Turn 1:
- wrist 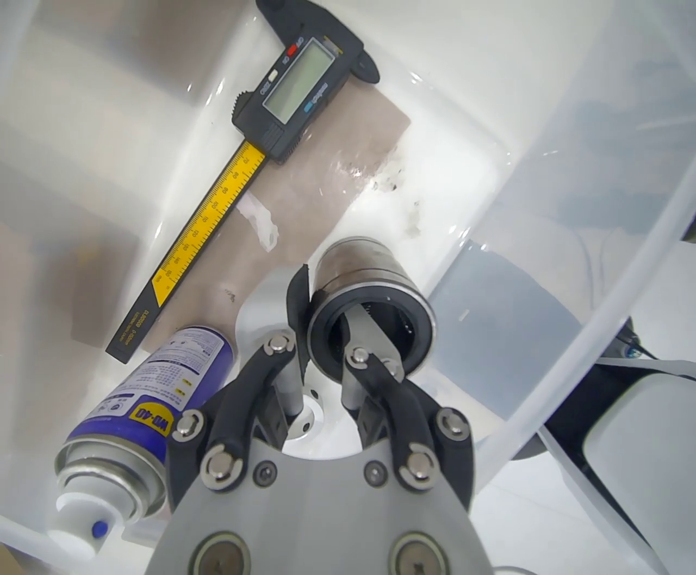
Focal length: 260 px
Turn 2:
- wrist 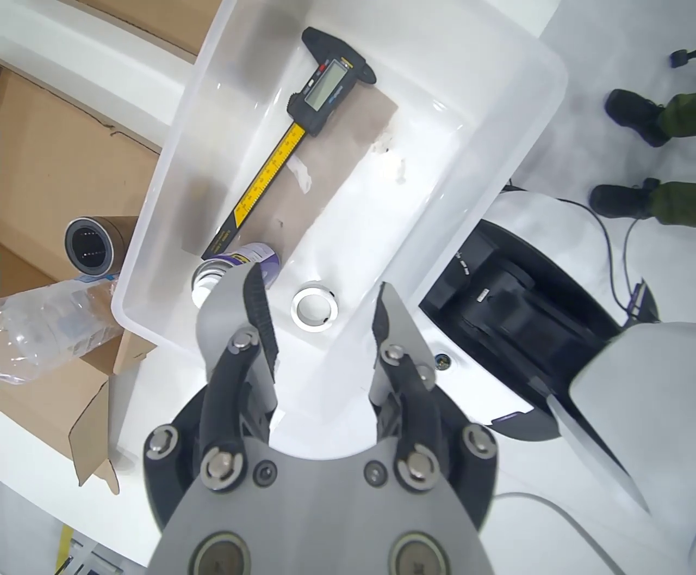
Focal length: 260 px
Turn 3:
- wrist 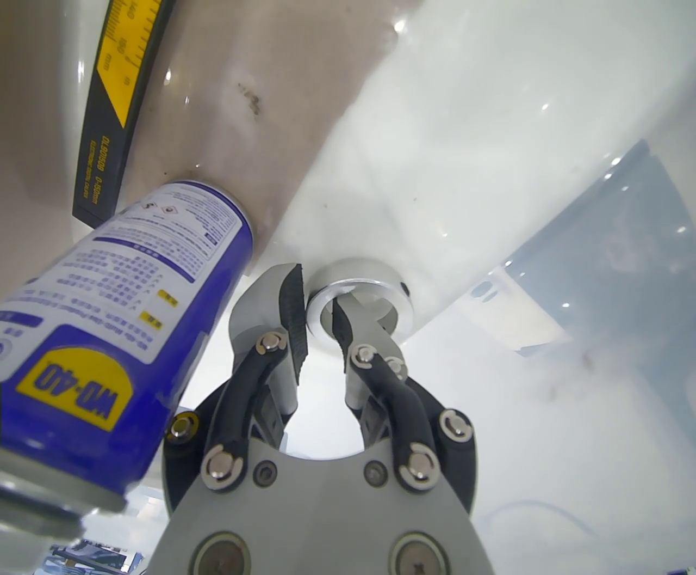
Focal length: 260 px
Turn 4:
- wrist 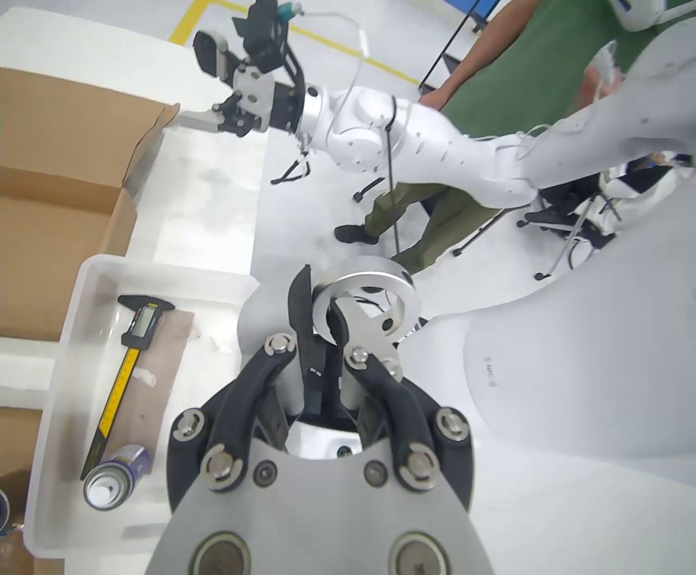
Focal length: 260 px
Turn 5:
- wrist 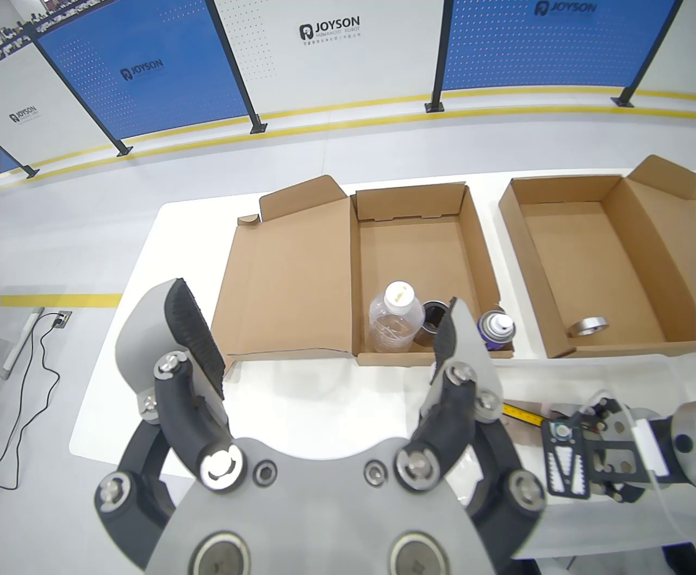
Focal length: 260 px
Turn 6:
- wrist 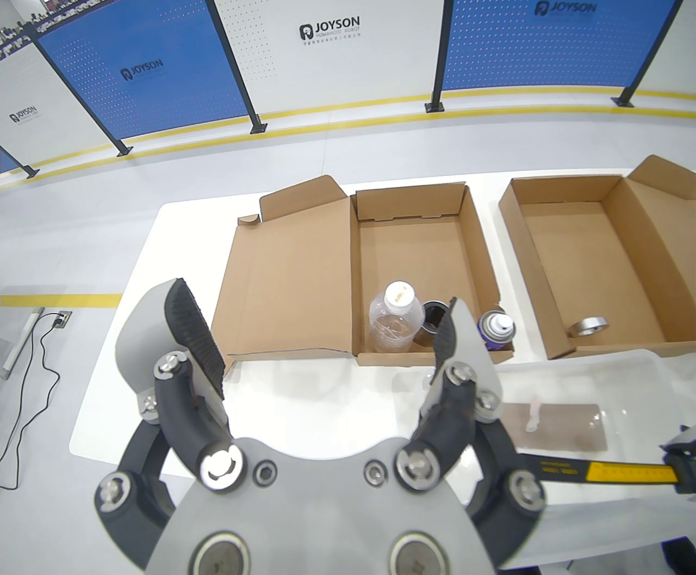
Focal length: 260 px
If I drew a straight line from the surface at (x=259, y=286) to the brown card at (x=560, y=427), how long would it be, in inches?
The distance is about 20.4 inches.
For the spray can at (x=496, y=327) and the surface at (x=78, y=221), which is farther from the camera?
The surface at (x=78, y=221) is farther.
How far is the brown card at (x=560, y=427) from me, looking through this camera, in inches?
13.4 inches or so.
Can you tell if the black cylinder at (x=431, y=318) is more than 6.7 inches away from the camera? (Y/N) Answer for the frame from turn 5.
Y
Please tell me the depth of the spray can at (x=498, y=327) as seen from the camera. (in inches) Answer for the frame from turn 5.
Its depth is about 12.4 inches.
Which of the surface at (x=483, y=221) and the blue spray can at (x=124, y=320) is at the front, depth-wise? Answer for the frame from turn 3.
The blue spray can at (x=124, y=320) is in front.
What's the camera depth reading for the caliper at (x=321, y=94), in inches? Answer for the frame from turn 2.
Close to 8.4 inches.
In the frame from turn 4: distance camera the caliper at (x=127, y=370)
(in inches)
13.0 inches from the camera.
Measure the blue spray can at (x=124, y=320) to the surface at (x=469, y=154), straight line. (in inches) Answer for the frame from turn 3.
Just about 4.3 inches.
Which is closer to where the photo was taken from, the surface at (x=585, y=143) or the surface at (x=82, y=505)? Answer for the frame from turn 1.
The surface at (x=82, y=505), it seems.
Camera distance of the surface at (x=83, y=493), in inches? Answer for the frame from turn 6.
Roughly 42.0 inches.
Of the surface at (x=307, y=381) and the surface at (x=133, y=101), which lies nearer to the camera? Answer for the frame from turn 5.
Pretty sure it's the surface at (x=307, y=381).
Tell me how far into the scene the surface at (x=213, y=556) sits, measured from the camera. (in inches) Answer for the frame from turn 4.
Close to 1.8 inches.
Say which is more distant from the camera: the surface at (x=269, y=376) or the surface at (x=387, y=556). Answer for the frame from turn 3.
Farther: the surface at (x=269, y=376)
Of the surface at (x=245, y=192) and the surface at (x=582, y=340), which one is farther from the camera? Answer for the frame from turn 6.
The surface at (x=245, y=192) is the more distant one.
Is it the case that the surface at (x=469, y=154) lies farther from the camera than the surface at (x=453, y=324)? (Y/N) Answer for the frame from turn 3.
N
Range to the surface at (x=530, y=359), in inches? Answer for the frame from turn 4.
That's 12.2 inches.
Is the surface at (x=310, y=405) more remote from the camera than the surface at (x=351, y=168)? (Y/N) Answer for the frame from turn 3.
Y
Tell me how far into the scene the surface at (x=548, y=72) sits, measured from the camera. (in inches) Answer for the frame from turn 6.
Close to 68.4 inches.
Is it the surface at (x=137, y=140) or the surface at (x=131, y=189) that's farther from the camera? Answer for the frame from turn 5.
The surface at (x=137, y=140) is farther.
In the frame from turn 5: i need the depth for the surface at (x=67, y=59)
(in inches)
The depth is 68.7 inches.
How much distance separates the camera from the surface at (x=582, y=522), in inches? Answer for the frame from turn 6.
Depth: 11.9 inches.
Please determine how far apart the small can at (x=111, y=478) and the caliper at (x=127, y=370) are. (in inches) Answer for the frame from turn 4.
Straight line: 5.6 inches.
